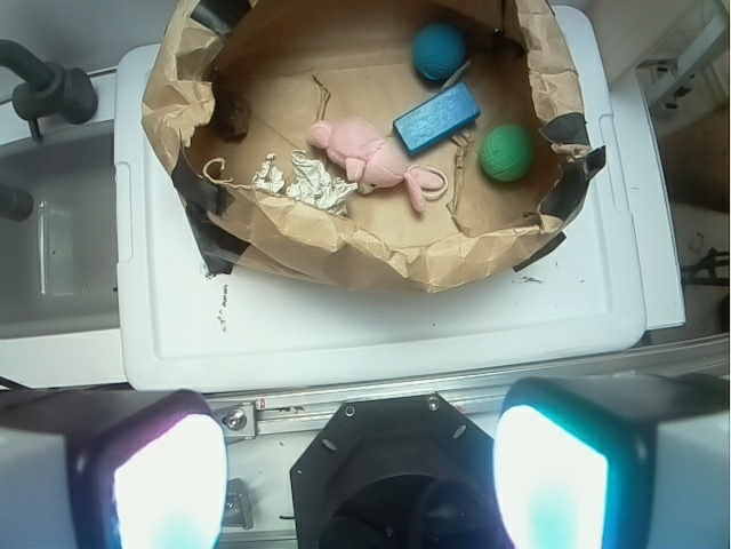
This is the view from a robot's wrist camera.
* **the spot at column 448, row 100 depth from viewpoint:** 29.5 cm
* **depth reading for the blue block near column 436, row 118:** 29.4 cm
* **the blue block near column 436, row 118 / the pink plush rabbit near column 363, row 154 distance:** 6.5 cm
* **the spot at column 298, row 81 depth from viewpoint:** 31.5 cm
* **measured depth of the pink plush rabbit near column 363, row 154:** 29.3 cm
